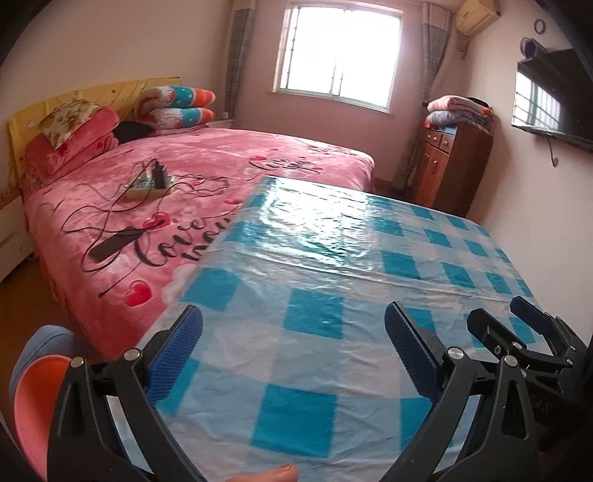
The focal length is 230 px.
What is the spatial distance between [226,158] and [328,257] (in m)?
0.824

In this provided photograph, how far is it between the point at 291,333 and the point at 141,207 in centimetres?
59.0

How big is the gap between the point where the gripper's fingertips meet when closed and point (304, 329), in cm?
8.5

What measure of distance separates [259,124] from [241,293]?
9.478ft

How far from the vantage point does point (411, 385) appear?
0.153m

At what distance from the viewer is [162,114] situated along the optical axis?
143.5 cm

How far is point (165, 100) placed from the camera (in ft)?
4.478

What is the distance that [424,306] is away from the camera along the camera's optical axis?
0.776 ft

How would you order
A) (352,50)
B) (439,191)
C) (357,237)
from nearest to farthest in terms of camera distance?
1. (357,237)
2. (439,191)
3. (352,50)

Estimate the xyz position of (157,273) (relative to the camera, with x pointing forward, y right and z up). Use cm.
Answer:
(34.6, -23.8, -5.4)

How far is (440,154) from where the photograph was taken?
4.516ft

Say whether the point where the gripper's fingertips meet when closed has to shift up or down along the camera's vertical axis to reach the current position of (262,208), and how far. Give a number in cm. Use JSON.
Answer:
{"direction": "up", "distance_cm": 9.3}

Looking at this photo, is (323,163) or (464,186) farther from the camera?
(464,186)

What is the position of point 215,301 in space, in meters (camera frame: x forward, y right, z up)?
(0.214, -0.078, -0.060)

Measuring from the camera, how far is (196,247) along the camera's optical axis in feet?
1.414

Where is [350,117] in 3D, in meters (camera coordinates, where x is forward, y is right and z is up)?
(2.268, 0.653, 1.427)

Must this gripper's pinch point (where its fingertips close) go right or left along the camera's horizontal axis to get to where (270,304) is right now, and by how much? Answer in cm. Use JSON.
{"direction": "left", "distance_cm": 2.2}

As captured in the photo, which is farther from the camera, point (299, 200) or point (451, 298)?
point (299, 200)

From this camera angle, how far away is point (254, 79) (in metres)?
2.340

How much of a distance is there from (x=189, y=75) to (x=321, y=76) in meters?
1.581

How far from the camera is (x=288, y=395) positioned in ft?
0.478

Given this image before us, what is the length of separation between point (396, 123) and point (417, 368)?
2698mm

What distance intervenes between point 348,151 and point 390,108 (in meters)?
1.223

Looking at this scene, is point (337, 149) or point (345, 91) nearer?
point (337, 149)

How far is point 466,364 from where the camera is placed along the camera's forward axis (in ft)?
0.174

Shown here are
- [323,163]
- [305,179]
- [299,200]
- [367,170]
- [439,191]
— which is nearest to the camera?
[299,200]

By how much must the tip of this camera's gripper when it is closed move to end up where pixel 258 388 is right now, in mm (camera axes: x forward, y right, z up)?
(18, -27, -78)
